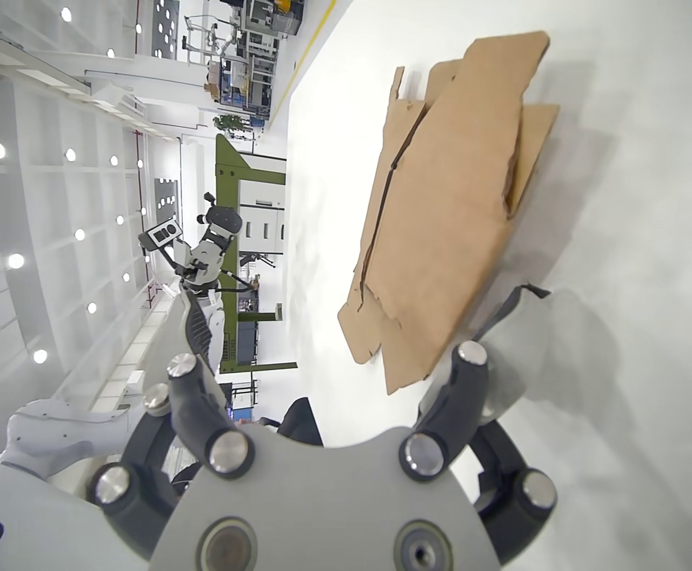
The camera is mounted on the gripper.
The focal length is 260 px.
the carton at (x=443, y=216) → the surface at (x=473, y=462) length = 134 mm.
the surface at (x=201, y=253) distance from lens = 439 mm.
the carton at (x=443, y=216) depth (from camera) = 113 mm.
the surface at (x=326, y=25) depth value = 2395 mm.
